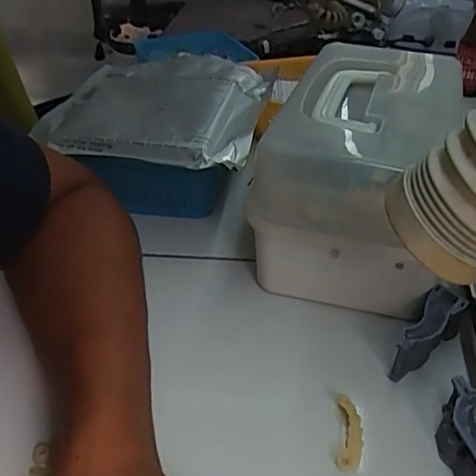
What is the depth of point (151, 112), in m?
0.486
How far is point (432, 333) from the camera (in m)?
0.354
